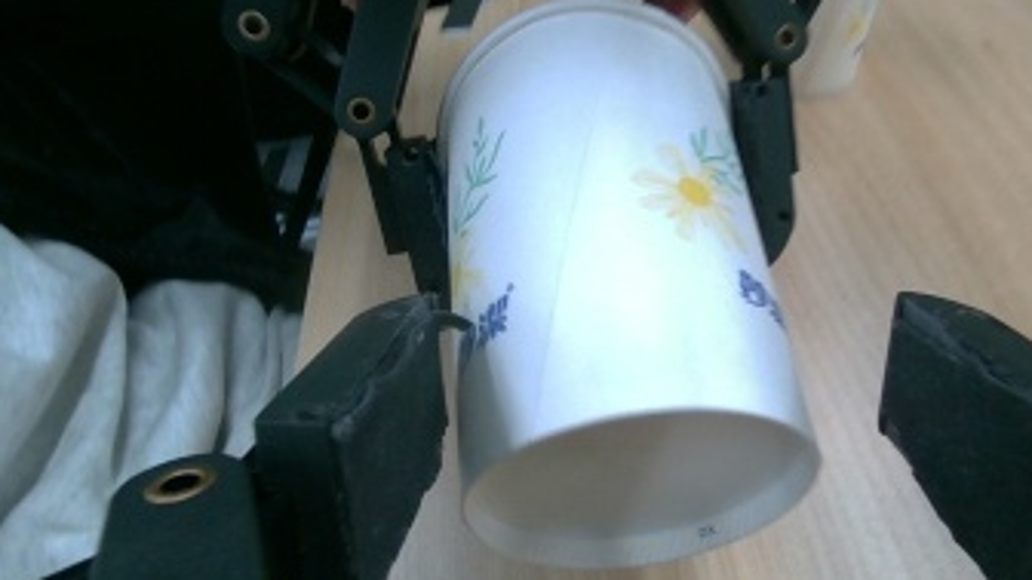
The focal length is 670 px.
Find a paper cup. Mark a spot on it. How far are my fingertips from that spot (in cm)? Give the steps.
Where the fingertips would meet: at (662, 339), depth ~ 11.2 cm
Paper cup: at (621, 332), depth ~ 9.1 cm
Ahead = object depth - fingertip depth = 9.1 - 11.2 = -2.1 cm
Right of the fingertips ~ -0.7 cm
Down from the fingertips ~ -0.2 cm
Straight-line distance = sqrt(ahead**2 + right**2 + down**2) = sqrt((-2.1)**2 + (-0.7)**2 + (-0.2)**2) = 2.2 cm
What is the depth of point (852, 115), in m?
0.32
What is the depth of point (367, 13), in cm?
12.2
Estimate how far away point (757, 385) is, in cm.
9.1
